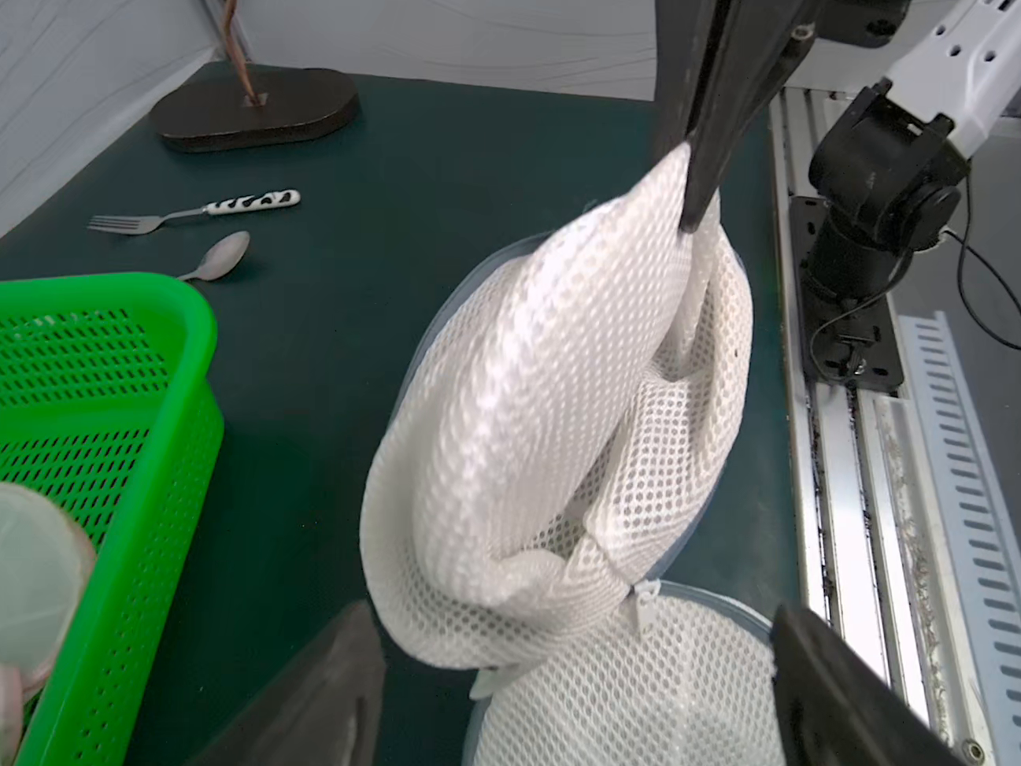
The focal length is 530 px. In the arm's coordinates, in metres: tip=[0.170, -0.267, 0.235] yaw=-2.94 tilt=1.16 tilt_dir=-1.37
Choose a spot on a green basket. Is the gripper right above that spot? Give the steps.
Green basket: at (38, 383)
Where the gripper would land: (579, 743)
Offset right in the picture ~ -0.363 m
Offset up in the picture ~ 0.183 m
Picture right, in the arm's axes = (cos(yaw), sin(yaw)) = (cos(-2.94), sin(-2.94)) = (-0.980, -0.200)
Picture up, in the arm's axes = (-sin(yaw), cos(yaw)) = (0.200, -0.980)
Move = offset right * picture right + offset up * picture up = -0.363 * (-0.980, -0.200) + 0.183 * (0.200, -0.980) = (0.392, -0.107) m
Goal = tip + move = (0.170, -0.267) + (0.392, -0.107) = (0.562, -0.374) m
Length of the move = sqrt(0.392**2 + (-0.107)**2) = 0.406 m
Lined up (within 0.02 m)? 0.406 >= 0.02, so no
